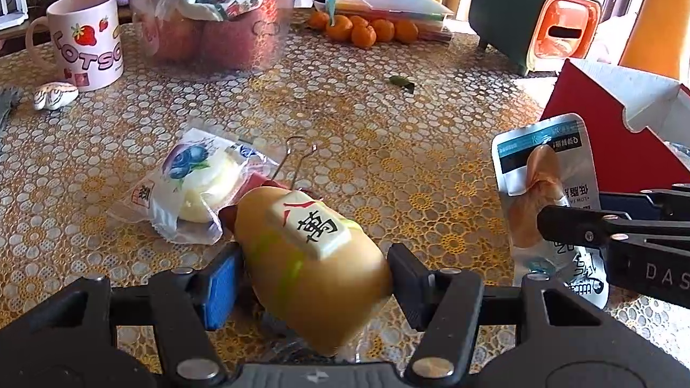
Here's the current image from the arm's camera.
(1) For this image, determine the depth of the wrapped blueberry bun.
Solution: 24.4 centimetres
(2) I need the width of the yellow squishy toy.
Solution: 4.2 centimetres
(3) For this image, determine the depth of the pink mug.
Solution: 35.6 centimetres
